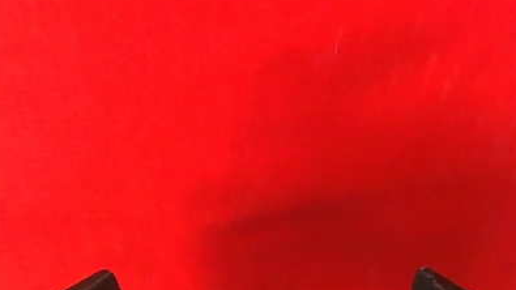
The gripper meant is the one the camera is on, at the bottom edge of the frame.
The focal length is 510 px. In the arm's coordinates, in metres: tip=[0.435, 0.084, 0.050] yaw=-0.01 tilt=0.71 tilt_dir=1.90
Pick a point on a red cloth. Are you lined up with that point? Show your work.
Red cloth: at (263, 106)
Spot straight below the gripper: (291, 249)
Gap right in the picture ≈ -0.008 m
Gap up in the picture ≈ 0.050 m
Picture right, in the arm's axes = (cos(yaw), sin(yaw)) = (cos(-0.01), sin(-0.01)) = (1.000, -0.010)
Picture up, in the arm's axes = (-sin(yaw), cos(yaw)) = (0.010, 1.000)
Move = gap right · picture right + gap up · picture up = -0.008 · (1.000, -0.010) + 0.050 · (0.010, 1.000) = (-0.007, 0.050) m
Target = tip + move = (0.435, 0.084) + (-0.007, 0.050) = (0.428, 0.134) m
Length of the move = √((-0.007)² + 0.050²) = 0.050 m
Lined up (within 0.02 m)? 0.050 ≥ 0.02, so no
